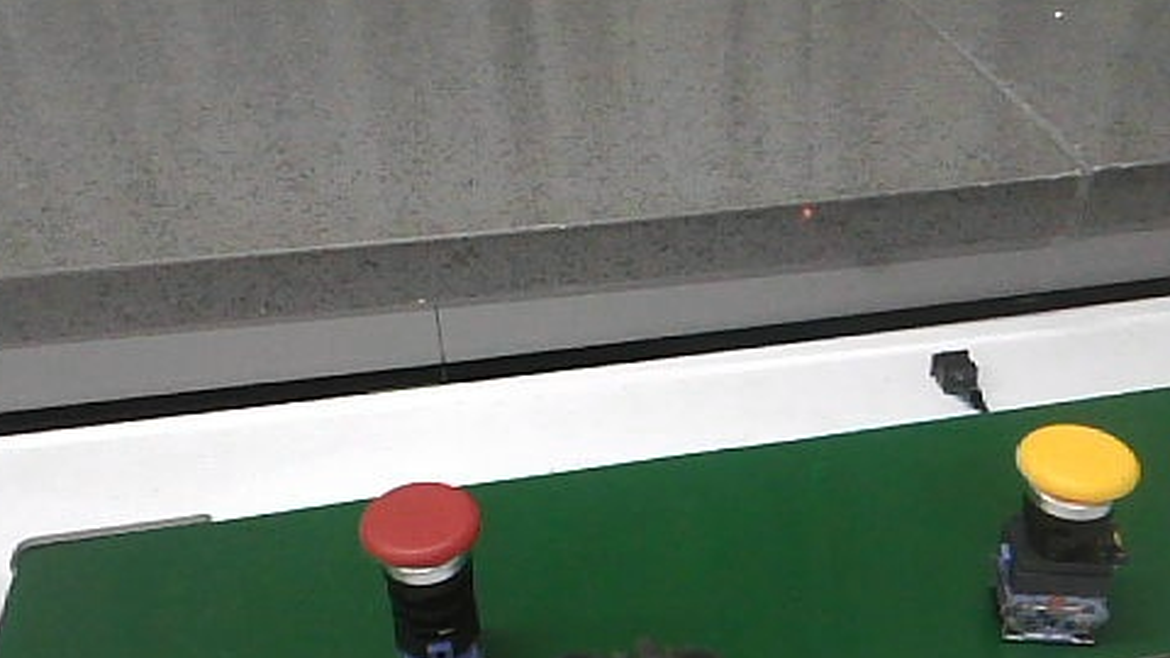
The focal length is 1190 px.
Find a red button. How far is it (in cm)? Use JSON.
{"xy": [418, 525], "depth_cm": 37.4}
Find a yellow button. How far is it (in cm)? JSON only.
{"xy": [1078, 464], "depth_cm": 39.4}
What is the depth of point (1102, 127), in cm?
71.4
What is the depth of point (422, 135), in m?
0.734
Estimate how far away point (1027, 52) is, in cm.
81.5
